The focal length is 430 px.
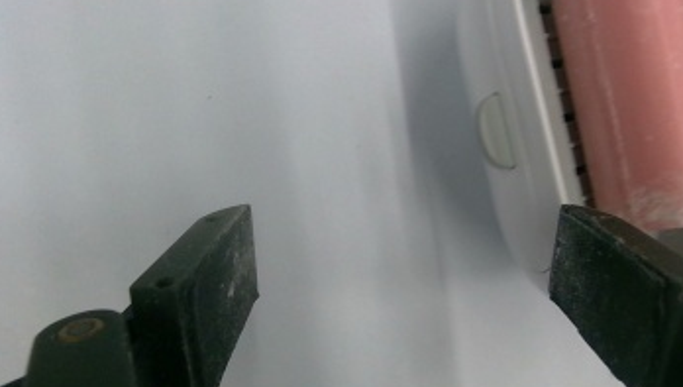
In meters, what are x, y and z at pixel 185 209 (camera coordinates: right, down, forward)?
(-0.058, 0.006, 0.163)

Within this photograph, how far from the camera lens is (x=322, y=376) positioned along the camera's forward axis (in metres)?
0.16

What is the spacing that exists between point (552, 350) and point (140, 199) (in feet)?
0.56

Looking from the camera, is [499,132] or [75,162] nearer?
[499,132]

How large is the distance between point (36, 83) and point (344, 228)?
0.406 feet

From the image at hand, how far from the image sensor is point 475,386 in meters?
0.16

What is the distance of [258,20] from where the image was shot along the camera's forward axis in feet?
0.54

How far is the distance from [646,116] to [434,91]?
8.1 cm

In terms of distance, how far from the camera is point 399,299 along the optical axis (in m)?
0.16

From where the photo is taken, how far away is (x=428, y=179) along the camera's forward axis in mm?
166

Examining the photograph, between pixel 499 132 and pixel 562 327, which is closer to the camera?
pixel 499 132

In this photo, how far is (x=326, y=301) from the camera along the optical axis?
16.3 centimetres

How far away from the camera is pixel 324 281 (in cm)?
16.3

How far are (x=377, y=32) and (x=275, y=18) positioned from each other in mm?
39

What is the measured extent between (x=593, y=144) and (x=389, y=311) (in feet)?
0.31

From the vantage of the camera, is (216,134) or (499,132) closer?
(499,132)

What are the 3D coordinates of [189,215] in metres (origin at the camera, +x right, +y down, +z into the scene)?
(-0.056, 0.008, 0.163)

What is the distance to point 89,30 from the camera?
164mm

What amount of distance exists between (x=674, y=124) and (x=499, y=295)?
0.09 m

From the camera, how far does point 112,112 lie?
0.16 meters

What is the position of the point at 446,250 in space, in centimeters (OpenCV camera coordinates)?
(4.2, 2.2, 16.5)
